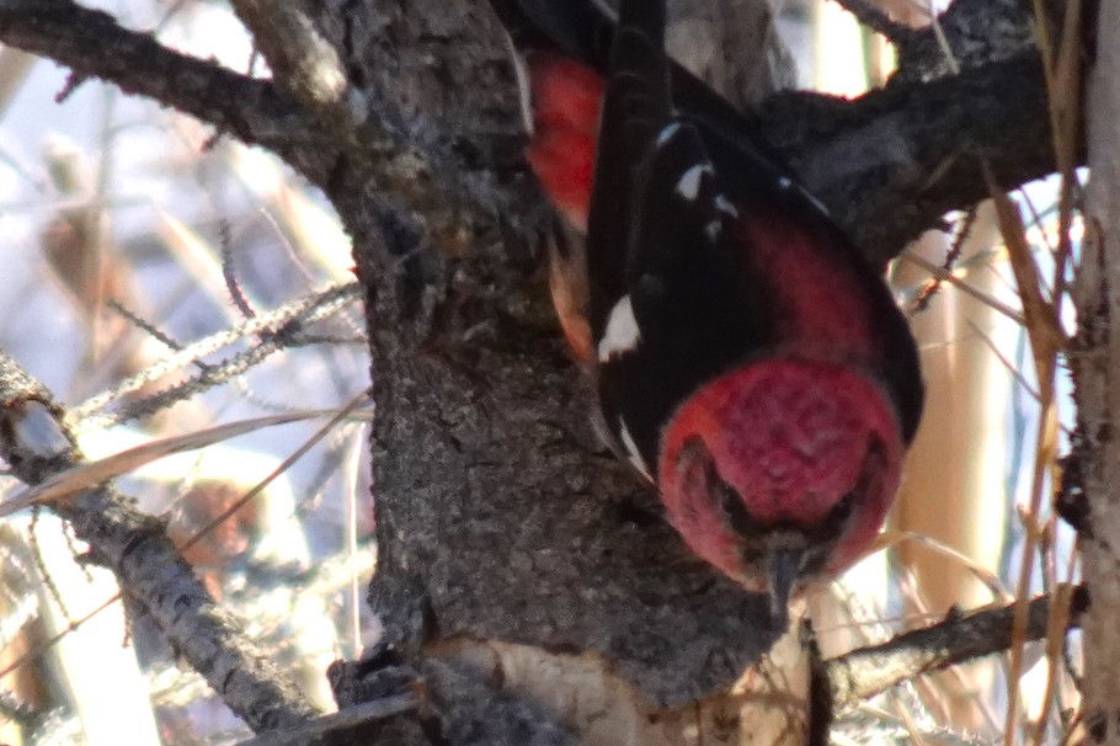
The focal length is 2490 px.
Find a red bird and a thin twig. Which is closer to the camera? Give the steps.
Red bird: at (687, 257), depth ≈ 44.6 cm
Thin twig: at (940, 648), depth ≈ 40.2 cm
Depths: 40.2 < 44.6
Closer: thin twig
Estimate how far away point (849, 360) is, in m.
0.44
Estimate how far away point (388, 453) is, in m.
0.42
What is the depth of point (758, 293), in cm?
44.3
